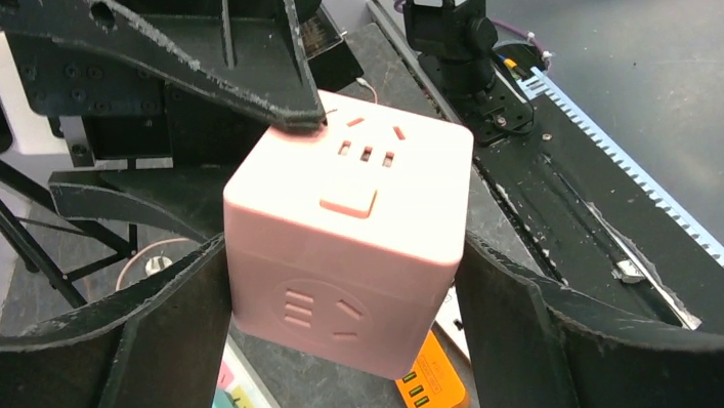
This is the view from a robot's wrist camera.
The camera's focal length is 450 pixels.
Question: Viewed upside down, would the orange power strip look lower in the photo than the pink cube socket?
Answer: no

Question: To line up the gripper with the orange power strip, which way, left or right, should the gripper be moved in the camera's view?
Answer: right

